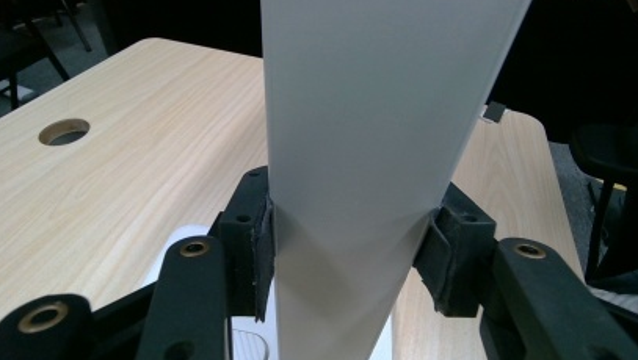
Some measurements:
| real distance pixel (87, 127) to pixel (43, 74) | 1.62 metres |
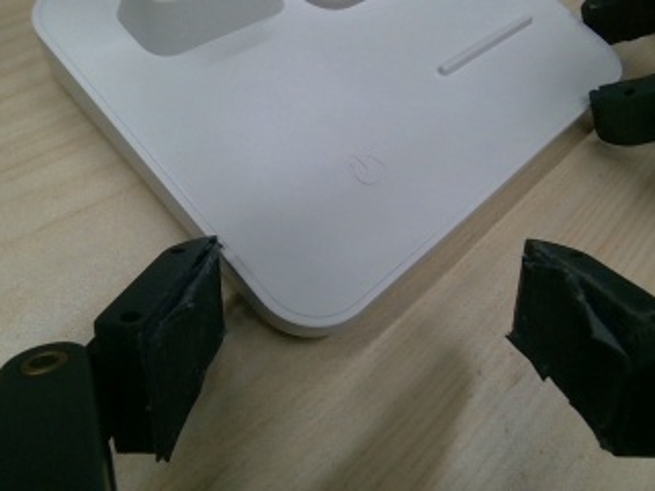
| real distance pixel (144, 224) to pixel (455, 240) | 0.09 metres |
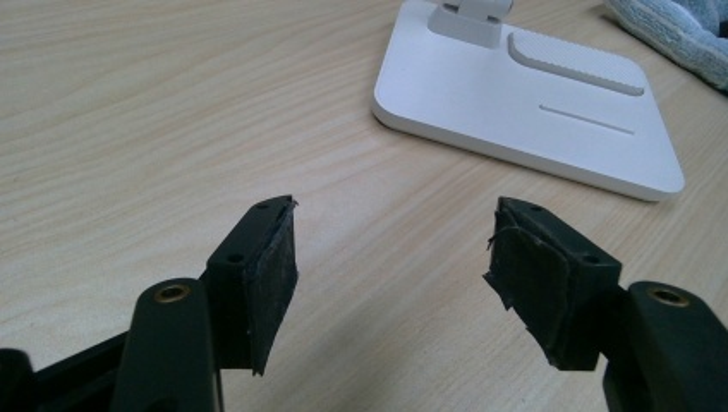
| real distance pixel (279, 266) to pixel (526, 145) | 0.15 metres |
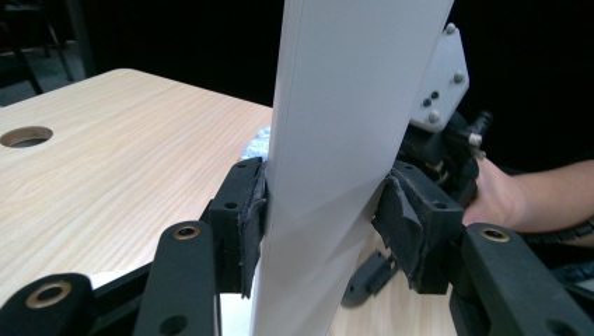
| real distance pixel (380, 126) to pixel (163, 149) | 0.35 metres |
